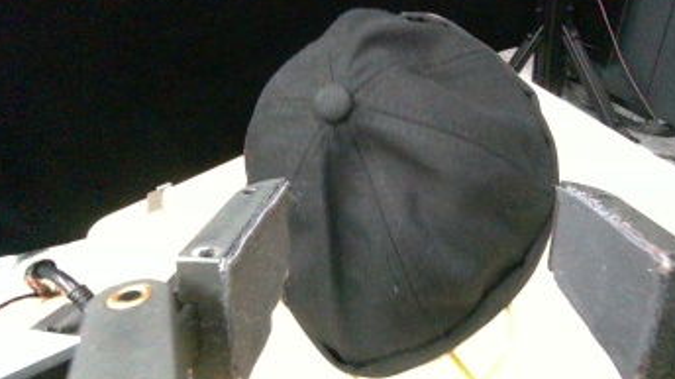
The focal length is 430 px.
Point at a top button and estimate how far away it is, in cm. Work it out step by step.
Pixel: (332, 103)
Endpoints: (319, 90), (346, 116)
Apparent size = √((346 - 319)² + (116 - 90)²) = 37 px
Physical size ≈ 1.6 cm
Depth = focal length · physical size / apparent size = 430 · 1.6 / 37 = 18.6 cm
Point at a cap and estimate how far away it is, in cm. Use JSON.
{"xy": [415, 183], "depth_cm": 17.7}
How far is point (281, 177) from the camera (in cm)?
18.7
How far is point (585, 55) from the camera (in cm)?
139.6
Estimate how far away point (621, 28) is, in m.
1.277
